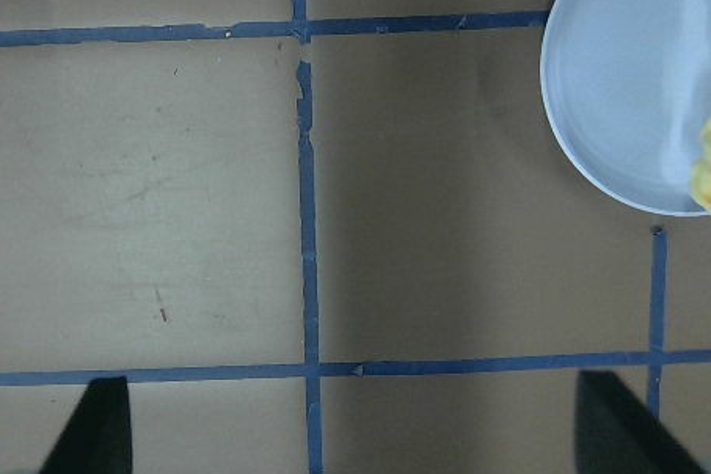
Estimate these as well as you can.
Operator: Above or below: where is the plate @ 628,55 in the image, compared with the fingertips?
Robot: above
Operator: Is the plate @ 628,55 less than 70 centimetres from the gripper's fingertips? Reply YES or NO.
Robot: YES
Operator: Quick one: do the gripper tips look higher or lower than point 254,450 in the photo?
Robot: higher
